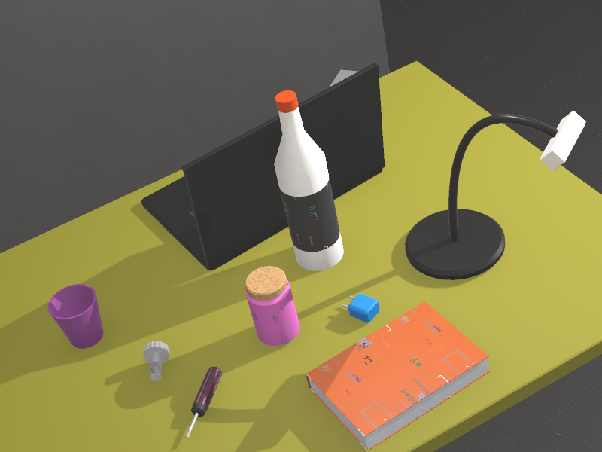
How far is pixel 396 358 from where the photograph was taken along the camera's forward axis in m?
1.489

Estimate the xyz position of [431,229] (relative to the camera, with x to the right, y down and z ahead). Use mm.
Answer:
(203, 5, 1694)

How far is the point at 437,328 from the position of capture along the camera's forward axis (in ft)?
4.975

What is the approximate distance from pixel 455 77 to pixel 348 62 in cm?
151.1

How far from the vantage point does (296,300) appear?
1.651 metres

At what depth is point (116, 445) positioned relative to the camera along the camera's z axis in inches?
58.95

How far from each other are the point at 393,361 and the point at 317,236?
0.838ft

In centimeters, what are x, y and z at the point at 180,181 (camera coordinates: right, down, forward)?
(-21.1, -7.8, 191.1)

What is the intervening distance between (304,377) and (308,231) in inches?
9.14

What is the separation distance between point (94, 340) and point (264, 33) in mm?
717

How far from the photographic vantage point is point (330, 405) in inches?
57.92

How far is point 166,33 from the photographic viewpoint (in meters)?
1.958

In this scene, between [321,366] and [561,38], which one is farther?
[561,38]

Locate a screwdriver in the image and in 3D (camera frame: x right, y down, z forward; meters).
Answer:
(205, 395), at (-0.133, 0.234, 1.512)

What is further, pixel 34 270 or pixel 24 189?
pixel 24 189

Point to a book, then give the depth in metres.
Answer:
[397, 374], 1.466 metres

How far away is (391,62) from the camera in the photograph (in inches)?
148.44

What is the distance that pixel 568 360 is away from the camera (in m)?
1.476

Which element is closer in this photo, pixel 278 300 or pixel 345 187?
pixel 278 300
